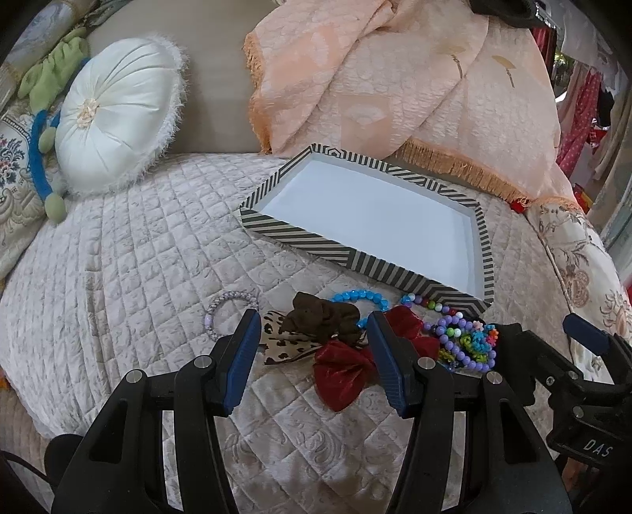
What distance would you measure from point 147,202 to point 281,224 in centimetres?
26.9

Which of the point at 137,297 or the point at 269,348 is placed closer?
the point at 269,348

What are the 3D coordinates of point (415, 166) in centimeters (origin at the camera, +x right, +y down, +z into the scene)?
(21.3, -19.2, 44.8)

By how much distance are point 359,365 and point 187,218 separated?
0.307m

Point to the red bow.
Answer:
[343, 365]

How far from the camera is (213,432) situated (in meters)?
0.052

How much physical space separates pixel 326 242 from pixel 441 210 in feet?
0.812

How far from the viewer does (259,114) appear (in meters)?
0.386

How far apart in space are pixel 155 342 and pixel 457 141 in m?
0.586

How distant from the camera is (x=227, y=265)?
0.274 meters

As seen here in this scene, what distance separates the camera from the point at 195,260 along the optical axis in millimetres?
275

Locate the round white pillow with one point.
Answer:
[115,115]

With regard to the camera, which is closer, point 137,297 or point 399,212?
point 137,297

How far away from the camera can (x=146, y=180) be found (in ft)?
1.277

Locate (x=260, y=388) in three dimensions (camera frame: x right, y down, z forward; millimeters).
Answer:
(-45, 112, 187)

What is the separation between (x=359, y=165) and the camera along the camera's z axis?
41.6 cm

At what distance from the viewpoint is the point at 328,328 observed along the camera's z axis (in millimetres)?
185

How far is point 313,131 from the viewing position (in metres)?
0.429

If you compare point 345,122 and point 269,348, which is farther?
point 345,122
